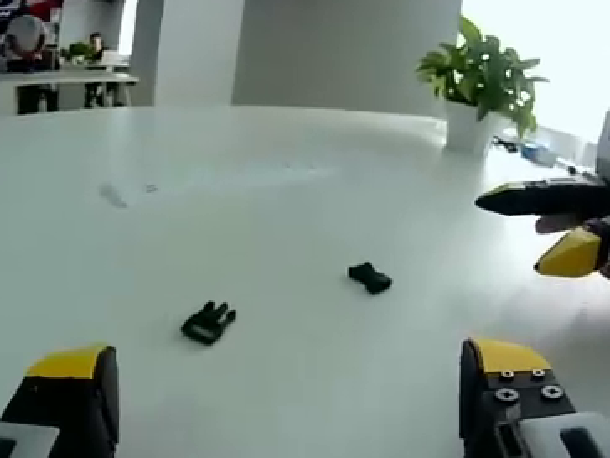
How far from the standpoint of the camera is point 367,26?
7.858 feet

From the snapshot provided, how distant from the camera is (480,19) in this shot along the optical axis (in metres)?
1.89

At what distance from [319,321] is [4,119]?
2.433 feet

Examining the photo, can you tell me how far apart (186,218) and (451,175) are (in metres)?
0.48

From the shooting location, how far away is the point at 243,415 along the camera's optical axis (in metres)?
0.14

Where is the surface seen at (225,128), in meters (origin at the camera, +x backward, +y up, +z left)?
(-0.658, 0.194, 0.154)

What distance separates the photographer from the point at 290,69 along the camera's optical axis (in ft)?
9.92

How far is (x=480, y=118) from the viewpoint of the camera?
74.7 cm

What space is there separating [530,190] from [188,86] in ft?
8.43

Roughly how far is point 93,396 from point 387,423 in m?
0.12

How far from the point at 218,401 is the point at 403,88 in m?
2.59

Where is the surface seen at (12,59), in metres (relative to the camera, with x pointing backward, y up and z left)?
(-2.303, 1.573, 2.884)

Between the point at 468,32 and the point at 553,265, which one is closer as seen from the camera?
the point at 553,265

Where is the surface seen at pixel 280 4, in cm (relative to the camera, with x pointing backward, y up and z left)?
(-288.5, 212.0, 20.6)

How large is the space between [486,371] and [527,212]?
235 millimetres

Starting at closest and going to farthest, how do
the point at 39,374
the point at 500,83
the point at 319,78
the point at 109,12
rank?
the point at 39,374 → the point at 500,83 → the point at 319,78 → the point at 109,12

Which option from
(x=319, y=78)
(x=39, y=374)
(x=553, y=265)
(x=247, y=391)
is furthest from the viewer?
(x=319, y=78)

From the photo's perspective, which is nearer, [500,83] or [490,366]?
[490,366]

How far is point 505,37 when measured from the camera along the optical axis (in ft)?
5.98

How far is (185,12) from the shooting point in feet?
6.77

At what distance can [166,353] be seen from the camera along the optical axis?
159mm

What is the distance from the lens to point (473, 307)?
0.23 metres

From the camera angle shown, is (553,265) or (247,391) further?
(553,265)
